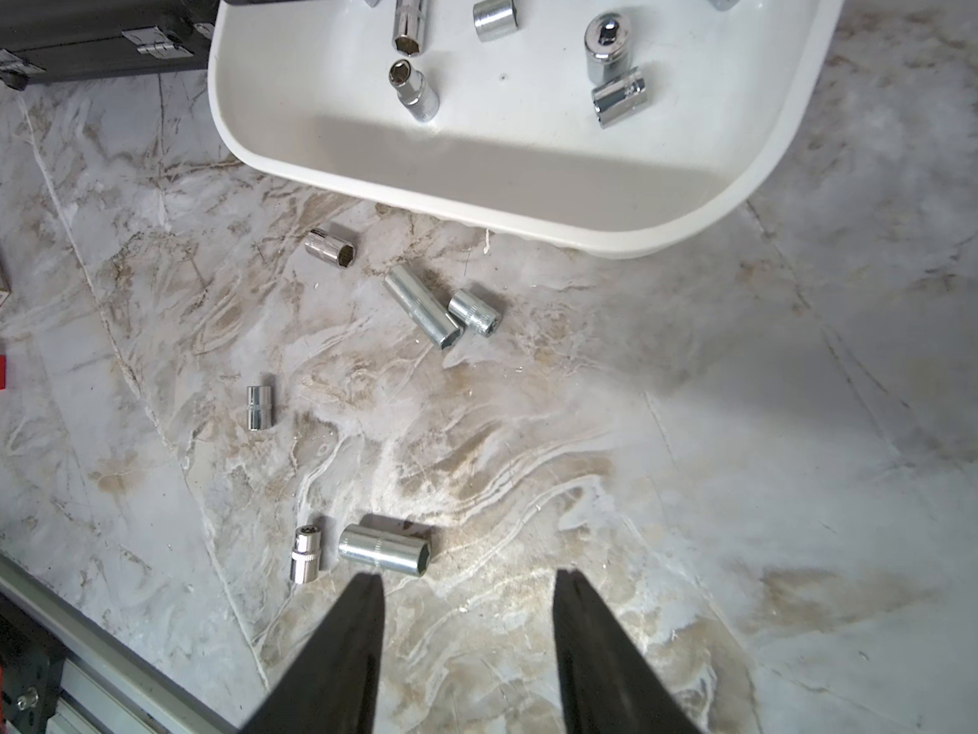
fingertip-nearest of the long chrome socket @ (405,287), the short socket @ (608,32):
the long chrome socket
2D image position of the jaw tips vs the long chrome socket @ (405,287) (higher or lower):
lower
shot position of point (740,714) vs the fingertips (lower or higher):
lower
